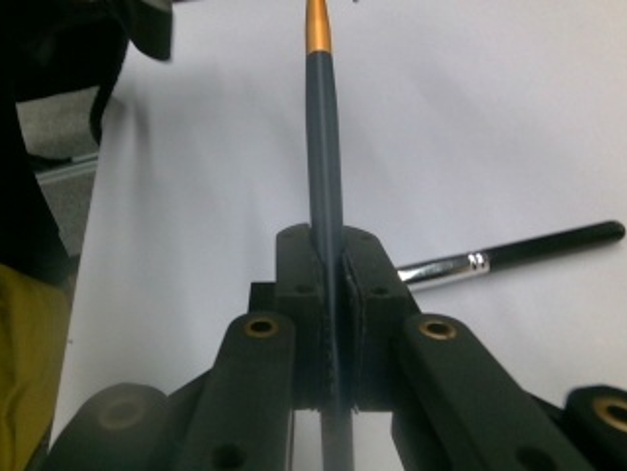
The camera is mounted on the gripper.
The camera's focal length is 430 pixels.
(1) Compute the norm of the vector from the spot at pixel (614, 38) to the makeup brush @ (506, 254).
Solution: They're about 24.2 cm apart.
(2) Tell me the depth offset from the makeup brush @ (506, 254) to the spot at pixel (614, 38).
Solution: About 12.2 cm.
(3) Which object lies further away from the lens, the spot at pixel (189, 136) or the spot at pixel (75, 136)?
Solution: That would be the spot at pixel (75, 136).
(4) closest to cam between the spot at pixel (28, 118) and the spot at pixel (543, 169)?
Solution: The spot at pixel (543, 169) is in front.
